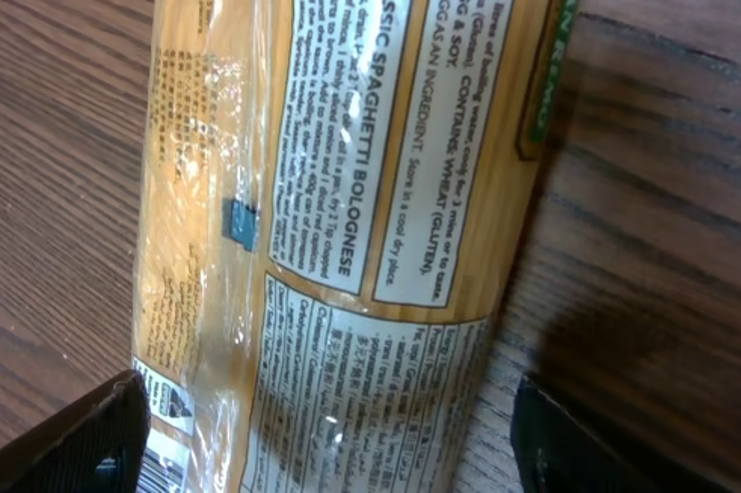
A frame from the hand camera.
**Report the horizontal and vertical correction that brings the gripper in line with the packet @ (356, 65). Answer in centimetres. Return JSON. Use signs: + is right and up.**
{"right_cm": 0.4, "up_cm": 6.2}

